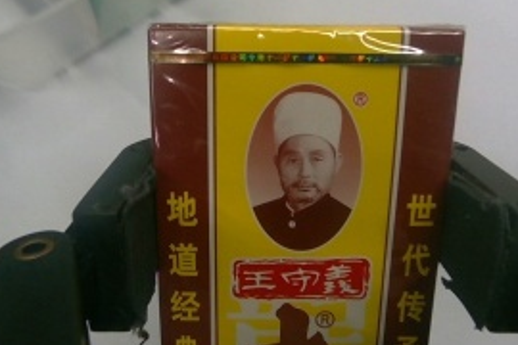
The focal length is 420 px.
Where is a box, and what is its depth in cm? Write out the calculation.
Pixel: (304, 110)
Opposite edges: (158, 198), (442, 198)
Apparent size = 442 - 158 = 284 px
Real size ≈ 5.7 cm
Distance from the camera = focal length * real size / apparent size = 420 * 5.7 / 284 = 8.4 cm
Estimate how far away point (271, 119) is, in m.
0.080
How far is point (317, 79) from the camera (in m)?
0.078
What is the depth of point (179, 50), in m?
0.077
